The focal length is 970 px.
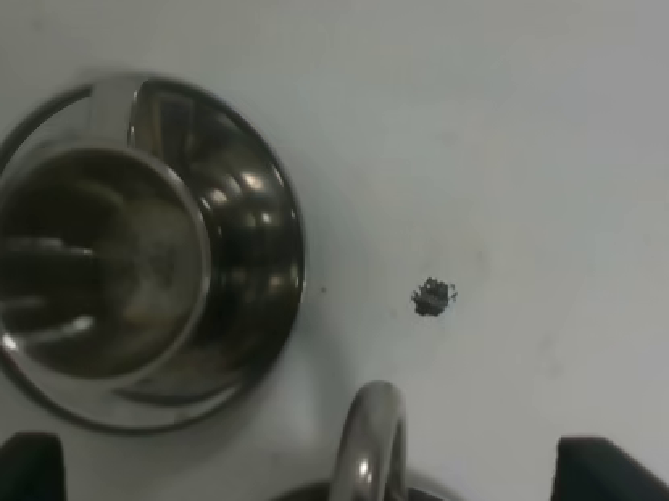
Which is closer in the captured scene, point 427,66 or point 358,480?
point 358,480

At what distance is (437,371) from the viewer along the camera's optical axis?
250 millimetres

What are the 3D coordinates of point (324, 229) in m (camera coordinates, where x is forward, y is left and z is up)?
(0.254, 0.003, 0.005)

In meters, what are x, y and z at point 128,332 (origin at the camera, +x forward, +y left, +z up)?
(0.253, 0.054, -0.021)

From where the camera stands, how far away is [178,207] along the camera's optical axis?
23.1 centimetres

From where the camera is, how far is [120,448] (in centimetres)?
26.5

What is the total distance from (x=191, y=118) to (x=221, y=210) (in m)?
0.03

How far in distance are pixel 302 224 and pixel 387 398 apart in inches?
2.61

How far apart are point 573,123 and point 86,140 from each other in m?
0.12

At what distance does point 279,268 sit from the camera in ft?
0.82

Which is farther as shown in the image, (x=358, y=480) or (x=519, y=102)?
(x=519, y=102)

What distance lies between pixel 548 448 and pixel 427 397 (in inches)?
1.24

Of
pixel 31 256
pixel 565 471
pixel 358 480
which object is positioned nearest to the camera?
pixel 565 471

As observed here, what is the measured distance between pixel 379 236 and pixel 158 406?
0.07 m

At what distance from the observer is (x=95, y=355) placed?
0.781ft

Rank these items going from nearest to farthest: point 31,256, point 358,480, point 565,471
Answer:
point 565,471
point 358,480
point 31,256

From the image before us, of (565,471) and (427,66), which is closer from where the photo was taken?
(565,471)

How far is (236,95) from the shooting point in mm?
258

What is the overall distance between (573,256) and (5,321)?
0.14m

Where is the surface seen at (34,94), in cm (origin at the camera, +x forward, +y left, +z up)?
(26.8, 8.3, 4.3)

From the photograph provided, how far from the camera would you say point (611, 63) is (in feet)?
0.79

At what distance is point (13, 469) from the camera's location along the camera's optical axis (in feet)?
0.35

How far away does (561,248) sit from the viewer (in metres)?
0.24
